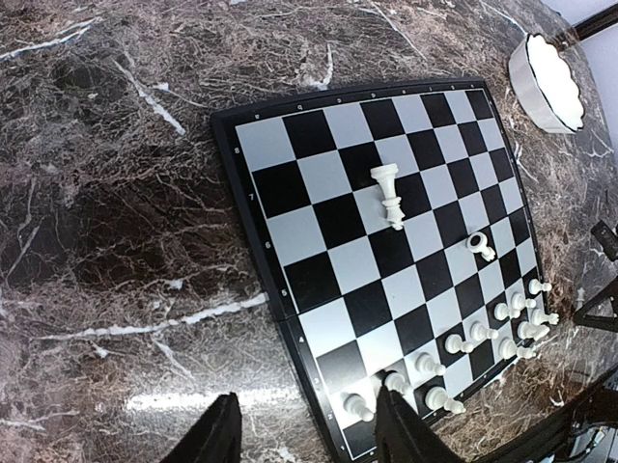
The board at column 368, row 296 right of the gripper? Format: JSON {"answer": true}
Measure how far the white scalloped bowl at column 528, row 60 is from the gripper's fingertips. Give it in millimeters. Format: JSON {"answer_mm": 411}
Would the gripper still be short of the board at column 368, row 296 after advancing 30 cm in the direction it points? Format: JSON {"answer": false}
